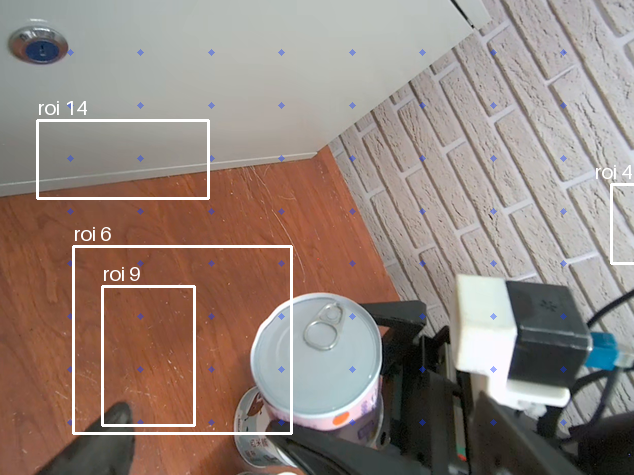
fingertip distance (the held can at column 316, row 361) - 0.10 m.
